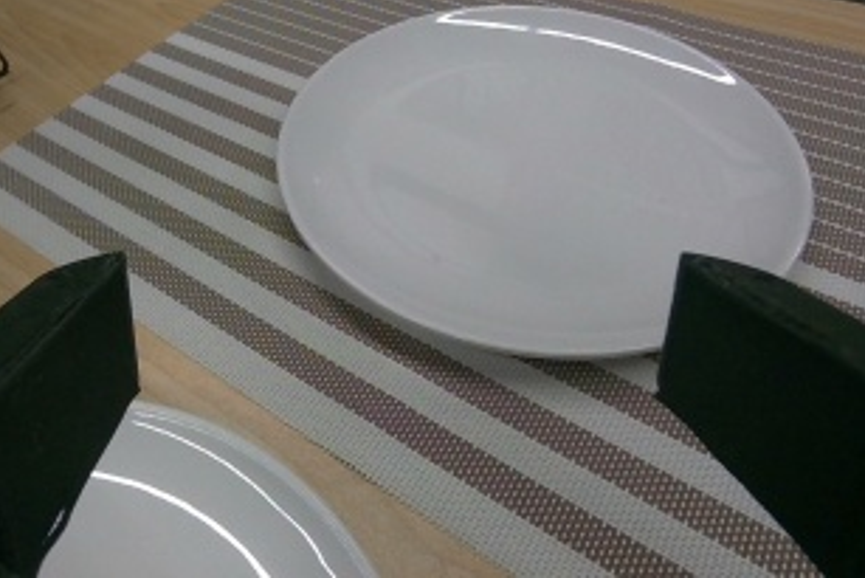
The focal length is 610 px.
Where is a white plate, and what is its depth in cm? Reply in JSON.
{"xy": [528, 148], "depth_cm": 26.2}
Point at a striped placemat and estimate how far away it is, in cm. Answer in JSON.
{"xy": [533, 452], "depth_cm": 18.2}
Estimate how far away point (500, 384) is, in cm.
19.6
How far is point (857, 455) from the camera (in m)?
0.063
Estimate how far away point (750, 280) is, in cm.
8.1
